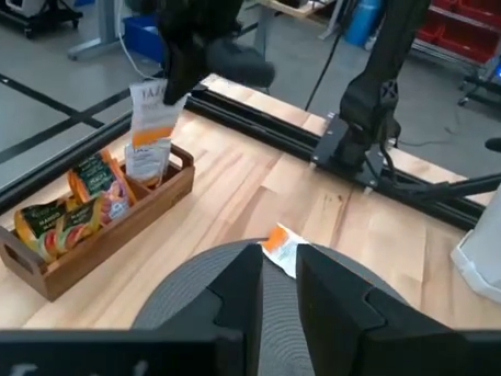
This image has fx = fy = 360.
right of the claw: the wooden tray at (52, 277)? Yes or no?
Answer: no
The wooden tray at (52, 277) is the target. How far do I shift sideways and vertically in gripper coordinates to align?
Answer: Go 0.208 m left and 0.139 m down.
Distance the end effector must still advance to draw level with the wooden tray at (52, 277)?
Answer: Around 0.210 m forward.
